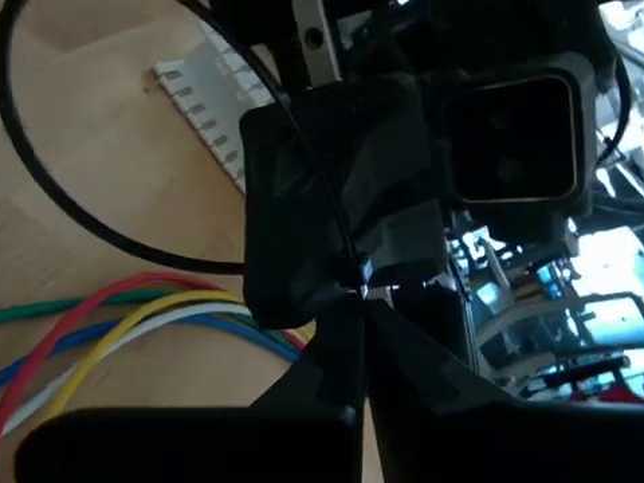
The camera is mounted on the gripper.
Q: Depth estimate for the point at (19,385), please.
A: 14.2 cm
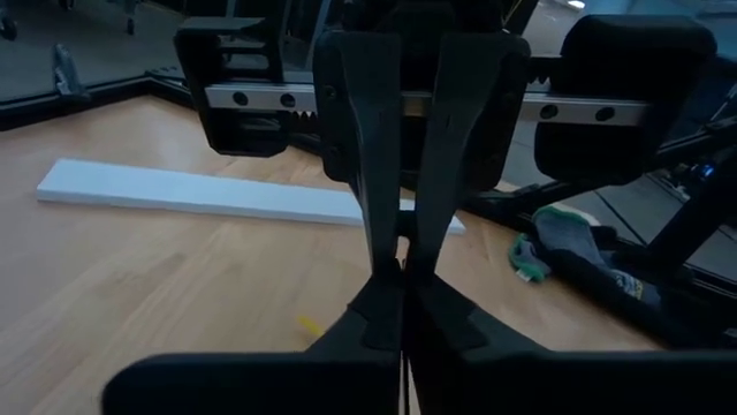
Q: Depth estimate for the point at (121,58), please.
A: 252.3 cm
